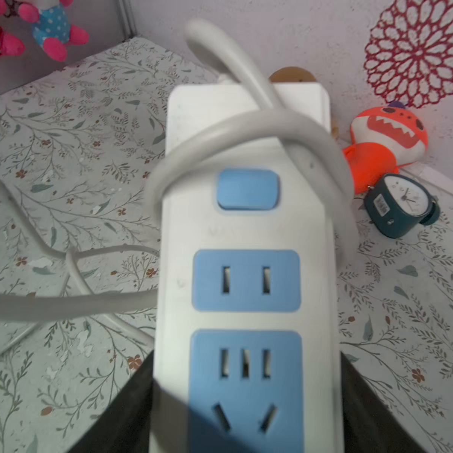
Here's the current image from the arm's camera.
### Measure longest side of the blue button. Tell me briefly.
At its longest, the blue button measures roughly 2.0 cm.

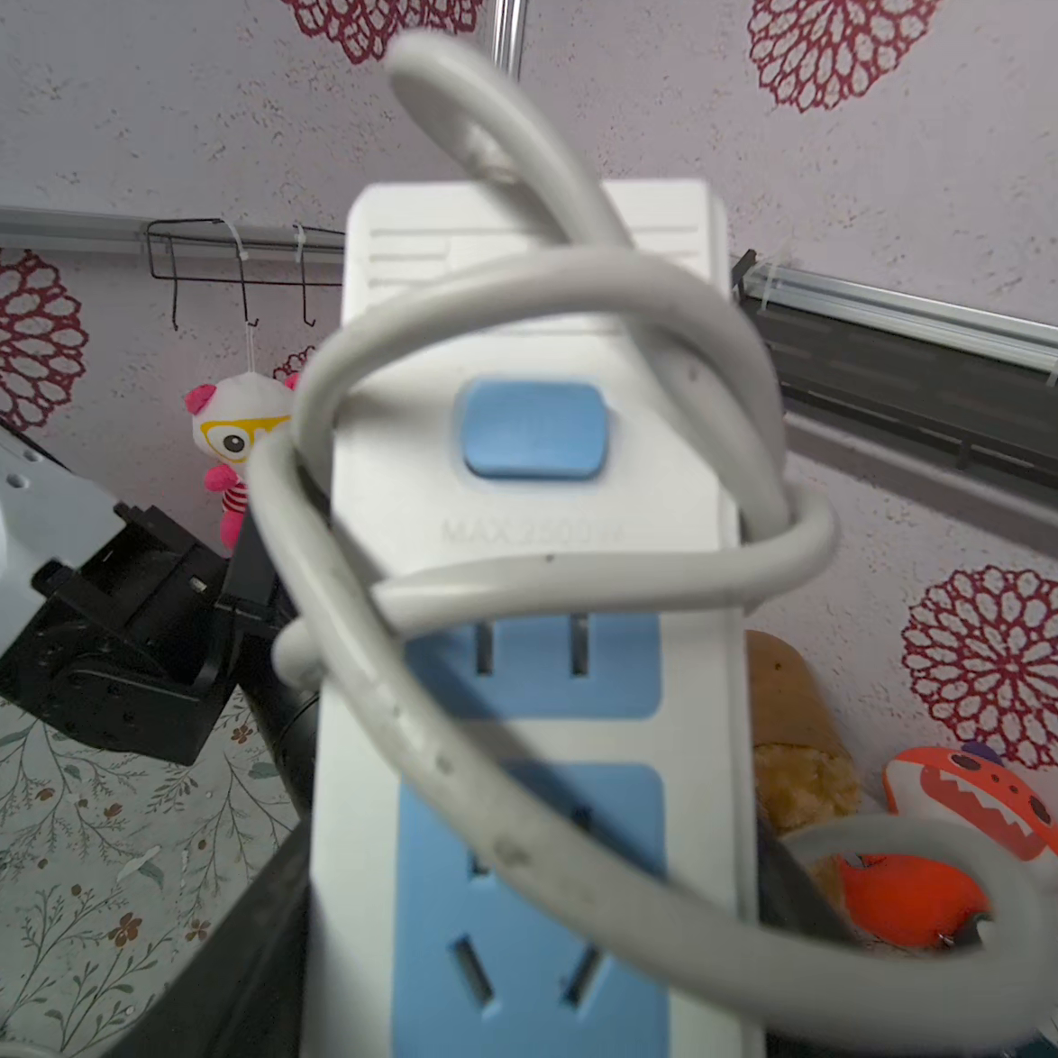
### Measure longest side of the rounded blue button. Tell me briefly.
At its longest, the rounded blue button measures roughly 2.0 cm.

